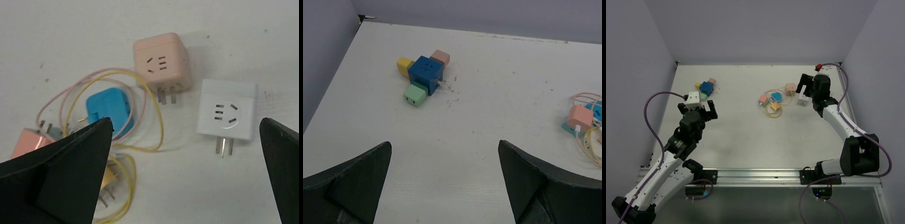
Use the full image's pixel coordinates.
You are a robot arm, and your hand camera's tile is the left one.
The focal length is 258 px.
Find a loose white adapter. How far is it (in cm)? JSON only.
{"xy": [227, 109], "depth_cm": 26.0}
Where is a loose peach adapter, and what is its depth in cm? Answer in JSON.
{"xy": [161, 63], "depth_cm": 28.9}
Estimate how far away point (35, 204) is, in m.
0.077
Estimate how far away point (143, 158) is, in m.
0.327
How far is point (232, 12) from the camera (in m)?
0.346
